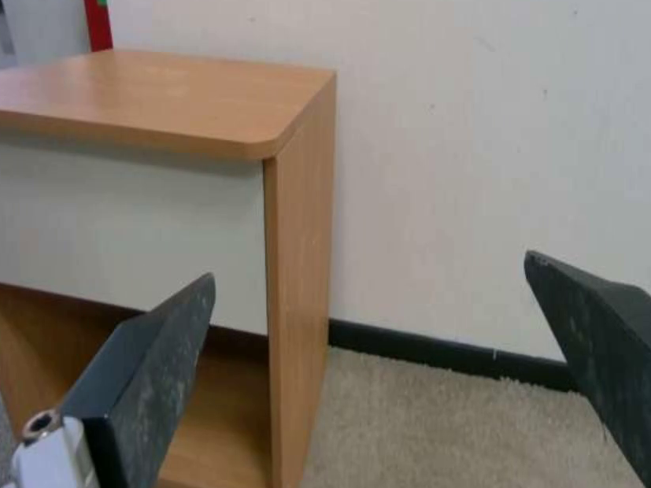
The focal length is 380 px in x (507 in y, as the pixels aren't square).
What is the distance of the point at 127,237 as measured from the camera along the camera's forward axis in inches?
16.54

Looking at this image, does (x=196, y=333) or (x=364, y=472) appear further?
(x=364, y=472)

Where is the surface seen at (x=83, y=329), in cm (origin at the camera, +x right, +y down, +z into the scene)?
(-40.3, 10.7, 65.8)

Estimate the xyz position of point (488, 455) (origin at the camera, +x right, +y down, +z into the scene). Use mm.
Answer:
(301, 291, 693)

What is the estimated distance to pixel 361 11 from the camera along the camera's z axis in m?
0.623

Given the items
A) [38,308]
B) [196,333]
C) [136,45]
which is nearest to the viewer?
[196,333]

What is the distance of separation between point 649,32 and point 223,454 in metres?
0.810

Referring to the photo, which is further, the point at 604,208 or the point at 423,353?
the point at 423,353

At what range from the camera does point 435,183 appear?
2.315 feet

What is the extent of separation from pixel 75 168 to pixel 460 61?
1.834ft

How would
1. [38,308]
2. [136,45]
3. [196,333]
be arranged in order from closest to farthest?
[196,333] → [38,308] → [136,45]

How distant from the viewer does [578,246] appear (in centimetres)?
70.2

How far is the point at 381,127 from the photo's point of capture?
0.686 metres

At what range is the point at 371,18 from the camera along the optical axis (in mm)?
625

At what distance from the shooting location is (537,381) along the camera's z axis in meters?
0.815

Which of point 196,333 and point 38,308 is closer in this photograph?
point 196,333

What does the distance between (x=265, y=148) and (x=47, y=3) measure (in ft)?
3.053

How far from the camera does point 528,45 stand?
600 mm

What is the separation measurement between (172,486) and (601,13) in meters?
0.836

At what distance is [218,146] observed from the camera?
0.342 metres

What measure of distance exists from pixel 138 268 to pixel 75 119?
130 millimetres

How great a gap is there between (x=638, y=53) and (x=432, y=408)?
0.583 m

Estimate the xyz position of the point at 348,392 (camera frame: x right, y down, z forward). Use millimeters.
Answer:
(49, 225, 783)
